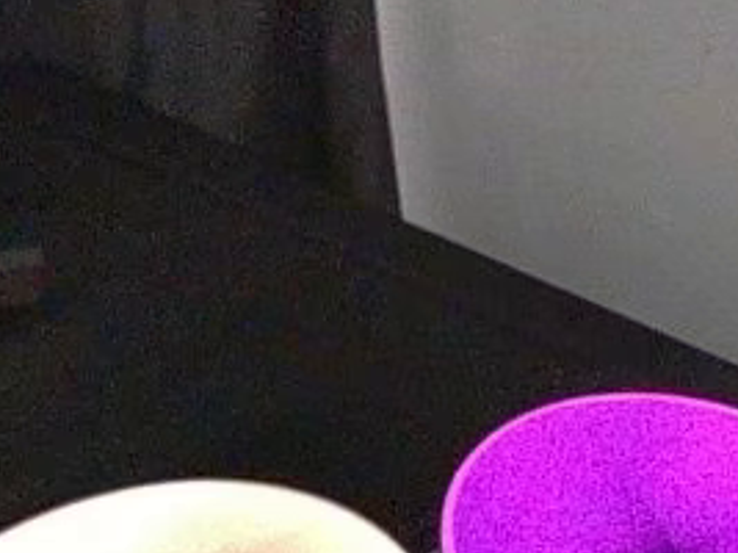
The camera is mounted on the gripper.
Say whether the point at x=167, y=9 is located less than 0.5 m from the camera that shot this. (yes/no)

no

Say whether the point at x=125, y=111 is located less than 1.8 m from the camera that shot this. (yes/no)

yes

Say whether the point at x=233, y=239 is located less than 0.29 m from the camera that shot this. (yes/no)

no

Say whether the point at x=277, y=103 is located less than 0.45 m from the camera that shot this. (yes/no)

no

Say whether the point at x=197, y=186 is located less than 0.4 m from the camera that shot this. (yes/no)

no

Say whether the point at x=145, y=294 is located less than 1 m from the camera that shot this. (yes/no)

yes

